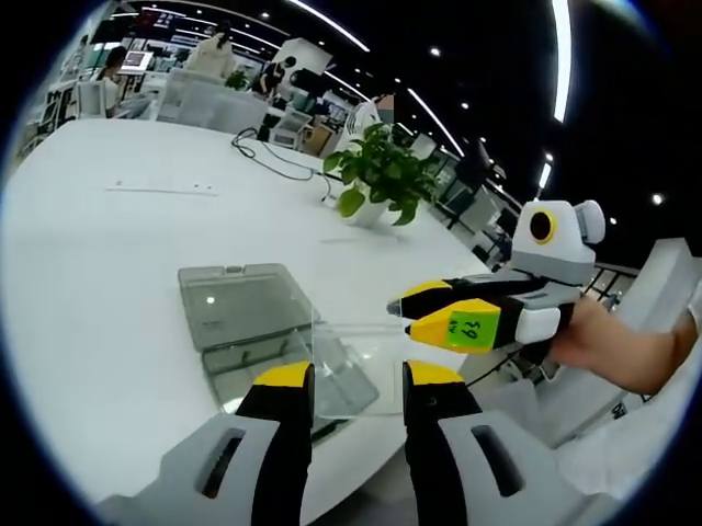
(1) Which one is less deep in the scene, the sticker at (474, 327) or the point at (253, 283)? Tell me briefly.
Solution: Closer: the sticker at (474, 327)
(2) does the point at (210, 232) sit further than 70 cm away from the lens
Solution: No.
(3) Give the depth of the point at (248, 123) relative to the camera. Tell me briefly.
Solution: Close to 88.2 cm.
